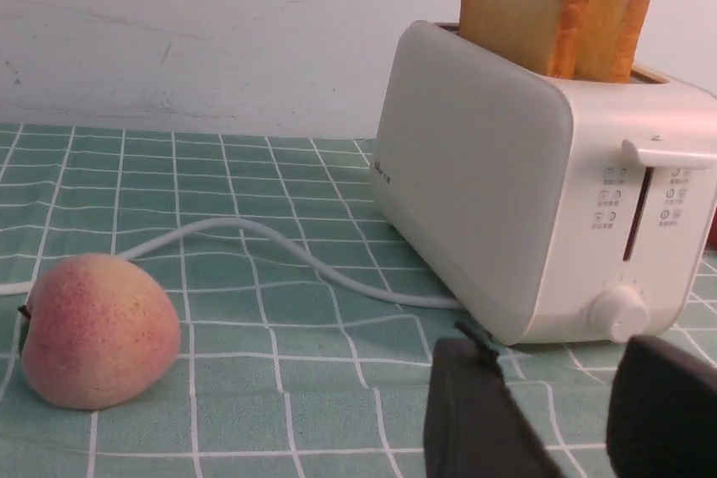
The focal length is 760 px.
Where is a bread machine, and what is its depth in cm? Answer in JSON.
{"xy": [549, 177], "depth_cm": 40.2}
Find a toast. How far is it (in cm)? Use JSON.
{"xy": [523, 6], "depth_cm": 45.6}
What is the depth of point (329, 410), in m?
0.385
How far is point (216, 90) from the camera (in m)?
0.752
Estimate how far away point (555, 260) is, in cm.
41.2
